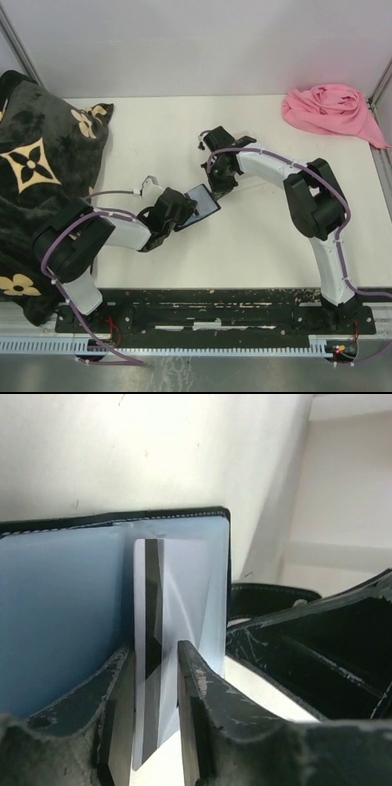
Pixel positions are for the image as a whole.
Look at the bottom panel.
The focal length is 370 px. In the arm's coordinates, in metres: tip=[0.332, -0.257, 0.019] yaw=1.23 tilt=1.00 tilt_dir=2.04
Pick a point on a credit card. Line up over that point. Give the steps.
Credit card: at (147, 610)
Where the gripper would land: (155, 648)
Error right in the image ≈ -0.007 m
Error up in the image ≈ 0.018 m
Image right, in the arm's axes = (cos(yaw), sin(yaw)) = (cos(1.23), sin(1.23)) = (0.334, 0.942)
Image up, in the arm's axes = (-sin(yaw), cos(yaw)) = (-0.942, 0.334)
Move = error right · image right + error up · image up = -0.007 · (0.334, 0.942) + 0.018 · (-0.942, 0.334) = (-0.019, -0.001) m
Goal = tip + move = (0.332, -0.257) + (-0.019, -0.001) = (0.313, -0.258) m
Length of the move = √((-0.019)² + (-0.001)²) = 0.019 m
Lined up before moving (within 0.02 m)? 0.019 < 0.02, so yes
